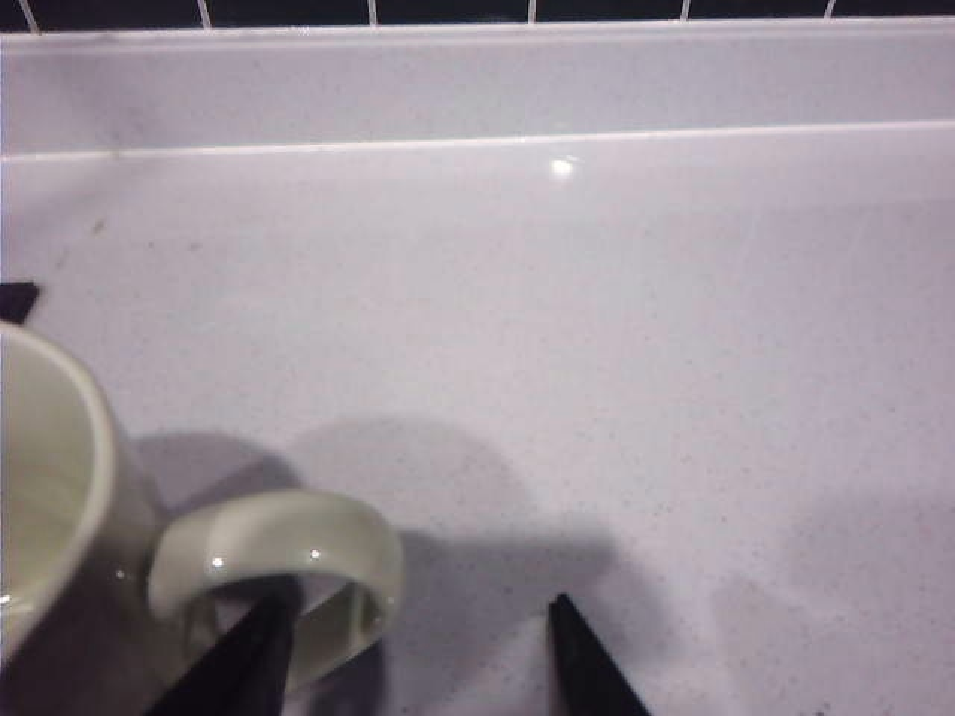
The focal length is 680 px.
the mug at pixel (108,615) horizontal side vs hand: left
